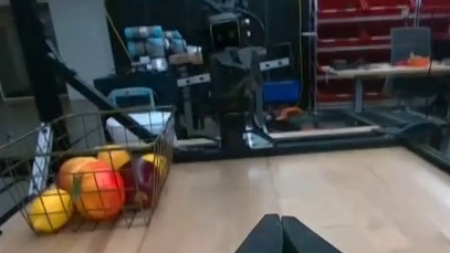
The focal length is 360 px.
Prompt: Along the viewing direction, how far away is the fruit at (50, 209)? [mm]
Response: 486 mm

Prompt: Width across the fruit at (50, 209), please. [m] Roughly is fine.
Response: 0.06 m

